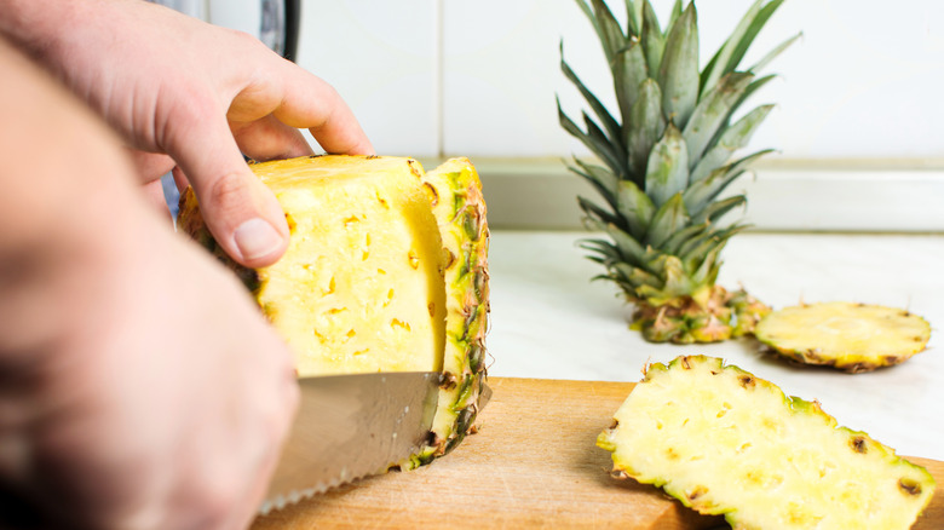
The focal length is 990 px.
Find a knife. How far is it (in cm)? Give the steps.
Location: (351, 431)
Edges: (259, 508), (438, 375)
Apparent span = √((438 − 259)² + (508 − 375)²) = 223 px
True span ≈ 8.9 cm
Depth = focal length × true span / apparent span = 990 × 8.9 / 223 = 39.5 cm
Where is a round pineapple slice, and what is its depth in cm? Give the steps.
Location: (844, 334)
Edges: (754, 332), (930, 336)
Apparent span = √((930 − 754)² + (336 − 332)²) = 176 px
True span ≈ 9.6 cm
Depth = focal length × true span / apparent span = 990 × 9.6 / 176 = 54.0 cm
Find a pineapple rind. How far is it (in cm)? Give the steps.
Location: (461, 310)
Edges: (449, 450), (464, 160)
Apparent span = √((464 − 449)² + (450 − 160)²) = 290 px
True span ≈ 12.4 cm
Depth = focal length × true span / apparent span = 990 × 12.4 / 290 = 42.3 cm
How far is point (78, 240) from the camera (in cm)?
19.6
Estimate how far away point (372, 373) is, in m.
0.406
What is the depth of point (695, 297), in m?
0.581
